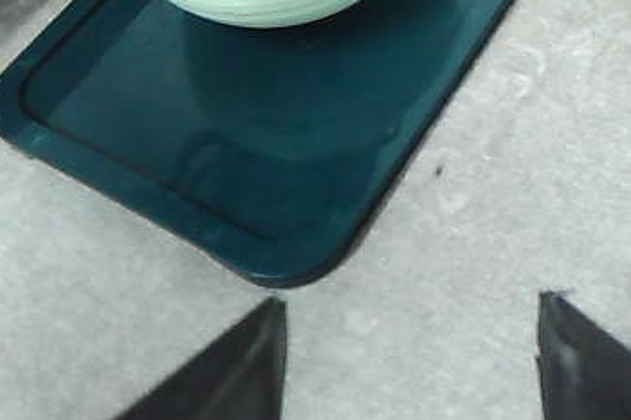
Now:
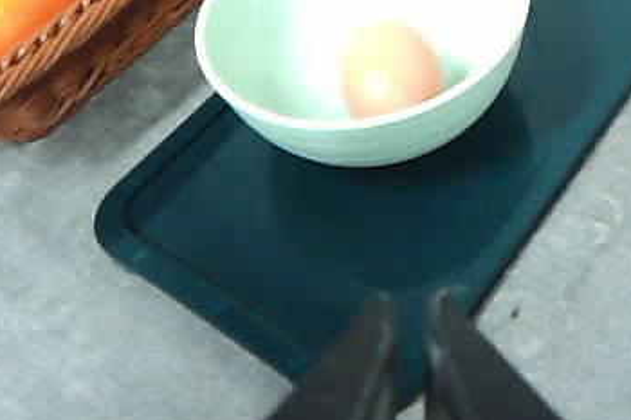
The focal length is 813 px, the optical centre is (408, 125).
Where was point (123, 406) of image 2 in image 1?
[35, 293]
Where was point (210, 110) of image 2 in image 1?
out of view
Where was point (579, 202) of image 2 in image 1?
[501, 56]
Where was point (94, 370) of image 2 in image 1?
[1, 260]
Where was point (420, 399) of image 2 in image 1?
[346, 261]
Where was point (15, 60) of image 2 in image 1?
out of view
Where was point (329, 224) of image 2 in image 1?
[241, 95]
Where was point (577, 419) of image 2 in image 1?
[504, 267]
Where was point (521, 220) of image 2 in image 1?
[442, 77]
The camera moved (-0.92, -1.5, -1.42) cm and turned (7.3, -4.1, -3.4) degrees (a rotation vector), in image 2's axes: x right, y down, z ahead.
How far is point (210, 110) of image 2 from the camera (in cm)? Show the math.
In image 1: out of view, so can't triangulate
Estimated depth ≈ 37.4 cm
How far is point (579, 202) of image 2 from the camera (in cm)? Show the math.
In image 1: (501, 56)
Lens distortion: small
Corrected for the turn = (501, 56) rotated by (-7.3, 4.1, 3.4) degrees = (561, 167)
Disparity in y = 167 − 202 = -35 px
Pixels from centre = 167 − 125 = 42 px
Depth = (focal length × move down − pixels from centre × move ahead) / disparity = (813 × (-1.5) − 42 × (-1.42)) / (-35) = (-1219.5 − (-59.64)) / (-35) = -1159.86 / (-35) = 33.1 cm
